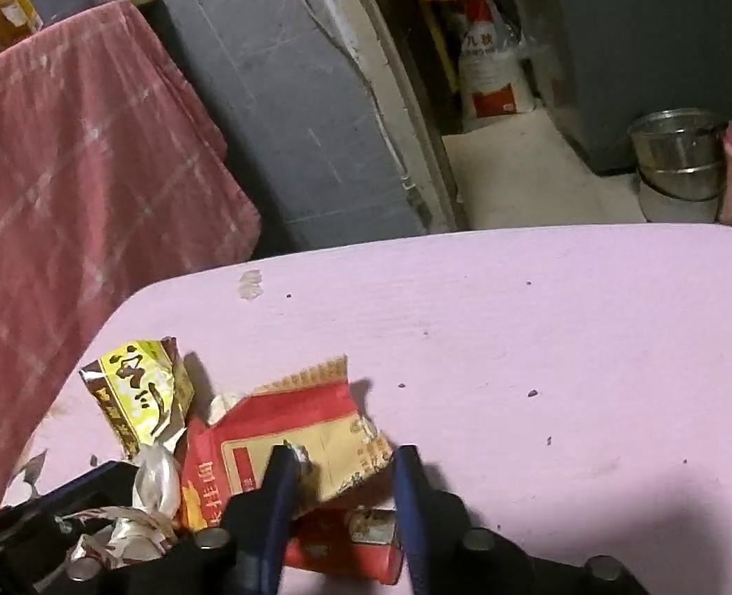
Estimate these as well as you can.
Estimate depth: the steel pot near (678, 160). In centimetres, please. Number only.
63.7
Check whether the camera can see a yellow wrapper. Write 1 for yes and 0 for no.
1
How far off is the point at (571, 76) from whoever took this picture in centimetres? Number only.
82.3
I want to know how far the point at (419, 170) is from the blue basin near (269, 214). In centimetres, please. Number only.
No blue basin in this image.
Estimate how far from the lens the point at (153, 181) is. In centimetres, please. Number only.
42.2
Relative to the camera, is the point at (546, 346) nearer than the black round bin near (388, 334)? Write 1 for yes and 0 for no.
Not in view.
